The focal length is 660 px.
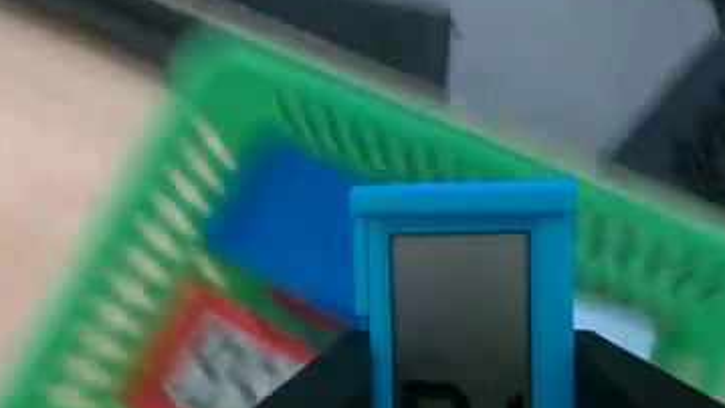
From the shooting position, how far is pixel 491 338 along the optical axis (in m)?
0.10

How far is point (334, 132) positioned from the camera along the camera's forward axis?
6.59 inches

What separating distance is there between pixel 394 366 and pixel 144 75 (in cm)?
16.3

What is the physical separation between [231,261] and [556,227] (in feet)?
0.31

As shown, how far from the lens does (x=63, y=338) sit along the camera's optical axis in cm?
14.8

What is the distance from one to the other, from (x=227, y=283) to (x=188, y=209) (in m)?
0.02

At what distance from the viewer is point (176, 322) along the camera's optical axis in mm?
167

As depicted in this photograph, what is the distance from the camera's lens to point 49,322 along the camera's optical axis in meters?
0.15

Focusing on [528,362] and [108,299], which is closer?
[528,362]

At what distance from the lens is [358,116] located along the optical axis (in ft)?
0.52

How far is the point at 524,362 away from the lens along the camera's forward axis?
95mm

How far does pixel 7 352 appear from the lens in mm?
201

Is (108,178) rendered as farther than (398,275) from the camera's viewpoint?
Yes

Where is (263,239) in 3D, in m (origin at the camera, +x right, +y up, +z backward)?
(-0.025, -0.009, -0.169)

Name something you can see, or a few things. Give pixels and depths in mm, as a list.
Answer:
- green basket [160, 301]: 168 mm

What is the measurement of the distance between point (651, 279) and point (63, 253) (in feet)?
0.56

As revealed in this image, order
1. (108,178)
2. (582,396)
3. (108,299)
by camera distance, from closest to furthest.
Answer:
(582,396) → (108,299) → (108,178)

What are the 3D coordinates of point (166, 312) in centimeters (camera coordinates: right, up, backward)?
(-4.9, -2.7, -16.8)
